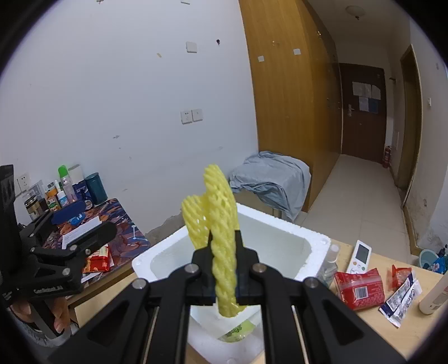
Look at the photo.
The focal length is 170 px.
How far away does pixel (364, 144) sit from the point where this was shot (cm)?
The camera is 263.0 centimeters from pixel (364, 144).
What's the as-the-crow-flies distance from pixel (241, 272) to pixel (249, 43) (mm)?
I'd say 1845 millimeters.
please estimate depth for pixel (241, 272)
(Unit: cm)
Maybe 7.4 centimeters.
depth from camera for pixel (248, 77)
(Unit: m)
I'd estimate 1.348 meters.
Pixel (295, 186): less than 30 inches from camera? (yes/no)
No.
